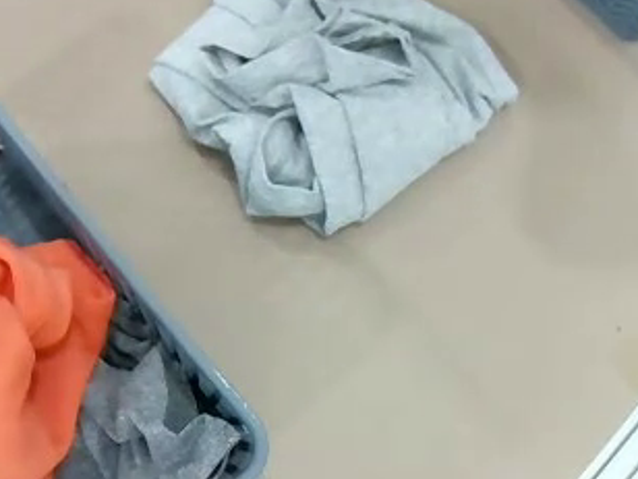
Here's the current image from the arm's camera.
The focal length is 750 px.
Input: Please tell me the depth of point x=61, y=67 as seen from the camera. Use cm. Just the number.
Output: 53.4
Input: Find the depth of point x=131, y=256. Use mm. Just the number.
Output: 506
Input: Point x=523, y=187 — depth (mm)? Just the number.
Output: 553
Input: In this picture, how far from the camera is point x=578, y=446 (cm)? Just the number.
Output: 51.2
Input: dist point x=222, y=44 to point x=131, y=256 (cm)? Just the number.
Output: 16.3
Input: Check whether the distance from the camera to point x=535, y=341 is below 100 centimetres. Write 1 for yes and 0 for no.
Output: 1
